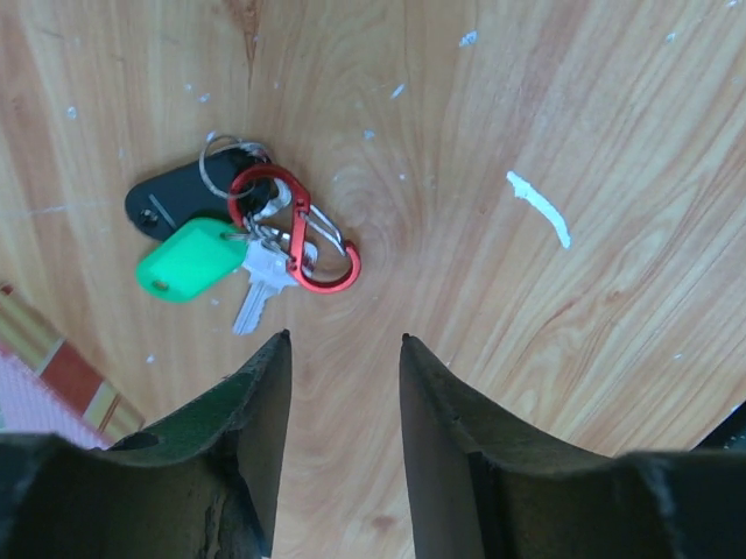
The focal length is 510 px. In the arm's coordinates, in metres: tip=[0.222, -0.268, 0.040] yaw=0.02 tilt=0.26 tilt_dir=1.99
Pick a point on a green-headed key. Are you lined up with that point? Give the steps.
Green-headed key: at (190, 260)
Going straight down, the gripper lands at: (355, 282)
Offset right in the image: about -0.054 m
Offset up in the image: about 0.010 m
Image right, in the arm's axes = (cos(yaw), sin(yaw)) = (cos(0.02), sin(0.02)) = (1.000, 0.020)
Image up, in the arm's axes = (-sin(yaw), cos(yaw)) = (-0.020, 1.000)
Move = offset right * image right + offset up * image up = -0.054 * (1.000, 0.020) + 0.010 * (-0.020, 1.000) = (-0.054, 0.009) m
New position = tip + move = (0.222, -0.268) + (-0.054, 0.009) = (0.168, -0.259) m
Length of the move = sqrt((-0.054)^2 + 0.009^2) = 0.055 m
Lined up (within 0.02 m)? 0.055 >= 0.02, so no
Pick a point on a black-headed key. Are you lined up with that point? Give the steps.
Black-headed key: at (177, 196)
Going straight down, the gripper lands at: (355, 282)
Offset right in the image: about -0.055 m
Offset up in the image: about 0.032 m
Image right, in the arm's axes = (cos(yaw), sin(yaw)) = (cos(0.02), sin(0.02)) = (1.000, 0.020)
Image up, in the arm's axes = (-sin(yaw), cos(yaw)) = (-0.020, 1.000)
Move = offset right * image right + offset up * image up = -0.055 * (1.000, 0.020) + 0.032 * (-0.020, 1.000) = (-0.056, 0.031) m
New position = tip + move = (0.222, -0.268) + (-0.056, 0.031) = (0.166, -0.237) m
Length of the move = sqrt((-0.056)^2 + 0.031^2) = 0.064 m
Lined up (within 0.02 m)? 0.064 >= 0.02, so no
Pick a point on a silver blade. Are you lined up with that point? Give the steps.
Silver blade: at (258, 289)
Going straight down, the gripper lands at: (355, 282)
Offset right in the image: about -0.034 m
Offset up in the image: about -0.005 m
Image right, in the arm's axes = (cos(yaw), sin(yaw)) = (cos(0.02), sin(0.02)) = (1.000, 0.020)
Image up, in the arm's axes = (-sin(yaw), cos(yaw)) = (-0.020, 1.000)
Move = offset right * image right + offset up * image up = -0.034 * (1.000, 0.020) + (-0.005) * (-0.020, 1.000) = (-0.034, -0.006) m
New position = tip + move = (0.222, -0.268) + (-0.034, -0.006) = (0.188, -0.274) m
Length of the move = sqrt((-0.034)^2 + (-0.006)^2) = 0.035 m
Lined up (within 0.02 m)? 0.035 >= 0.02, so no
